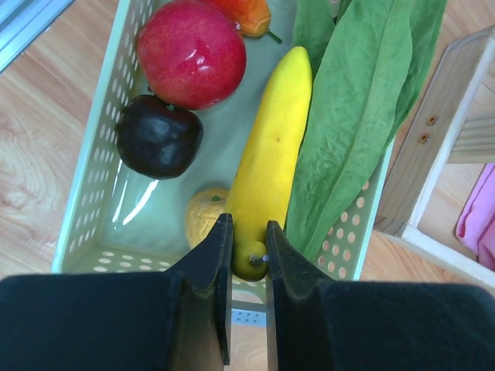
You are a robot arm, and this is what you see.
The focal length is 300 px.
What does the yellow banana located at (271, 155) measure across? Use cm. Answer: 3.0
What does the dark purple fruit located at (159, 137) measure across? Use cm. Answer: 5.9
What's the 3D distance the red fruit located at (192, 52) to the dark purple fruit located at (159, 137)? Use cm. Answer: 6.0
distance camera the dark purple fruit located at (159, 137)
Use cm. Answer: 21.1
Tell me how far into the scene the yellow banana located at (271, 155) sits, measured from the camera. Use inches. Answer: 6.3
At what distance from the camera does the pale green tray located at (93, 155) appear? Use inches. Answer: 7.2
